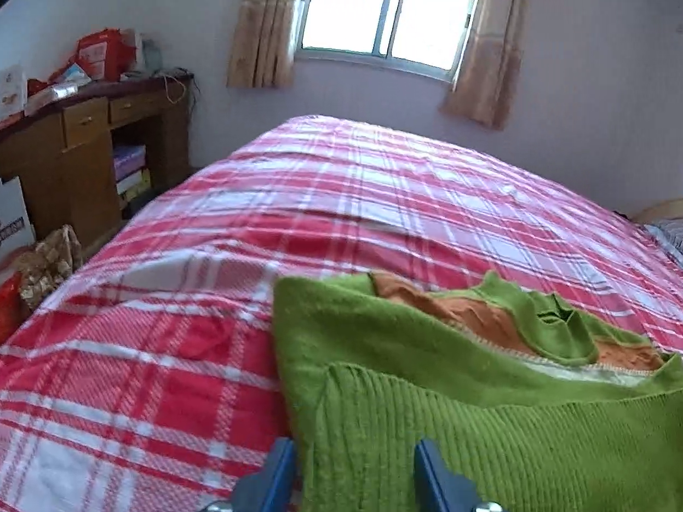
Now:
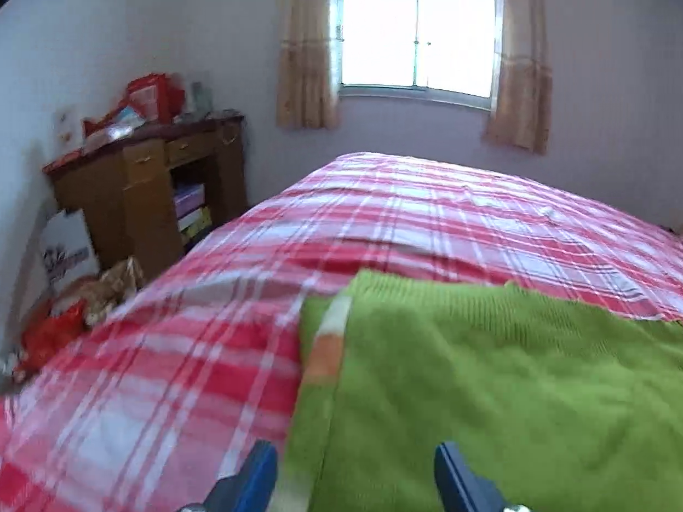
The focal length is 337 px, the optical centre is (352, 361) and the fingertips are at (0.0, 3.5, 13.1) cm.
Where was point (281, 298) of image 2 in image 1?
[241, 285]
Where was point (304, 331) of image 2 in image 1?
[278, 331]
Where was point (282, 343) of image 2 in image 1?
[249, 345]
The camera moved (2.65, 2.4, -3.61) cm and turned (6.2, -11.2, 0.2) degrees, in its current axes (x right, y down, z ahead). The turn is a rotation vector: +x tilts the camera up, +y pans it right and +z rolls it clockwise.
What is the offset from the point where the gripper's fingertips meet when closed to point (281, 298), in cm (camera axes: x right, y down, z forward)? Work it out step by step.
In image 1: (241, 285)
Lens distortion: too large to triangulate
Depth ≈ 26.6 cm
Right of the camera ≈ -5.8 cm
Down from the camera ≈ -5.1 cm
Offset = (right, down, depth) − fingertips = (-5.8, -5.1, 26.6) − (0.0, 3.5, 13.1) = (-5.8, -8.6, 13.5) cm
Would the fingertips close on that exact spot? no
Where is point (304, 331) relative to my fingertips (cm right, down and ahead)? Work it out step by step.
In image 1: (278, 331)
Lens distortion: small
With the camera's turn undone = (278, 331) rotated by (-6.2, 11.2, -0.2) degrees = (345, 368)
Shift in x = 345 − 304 = 41 px
Pixels from centre = 345 − 352 = -7 px
Depth = (focal length × move right − pixels from centre × move ahead) ÷ shift = (337 × 2.65 − (-7) × (-3.61)) ÷ 41 = (893.05 − 25.27) ÷ 41 = 867.78 ÷ 41 = 21.2 cm
Right of the camera = (x − centre x) × depth ÷ focal length = (304 − 352) × 21.2 ÷ 337 = -3.0 cm
Down from the camera = (y − centre y) × depth ÷ focal length = (331 − 361) × 21.2 ÷ 337 = -1.9 cm
Offset = (right, down, depth) − fingertips = (-3.0, -1.9, 21.2) − (0.0, 3.5, 13.1) = (-3.0, -5.4, 8.1) cm
Would the fingertips close on that exact spot? no
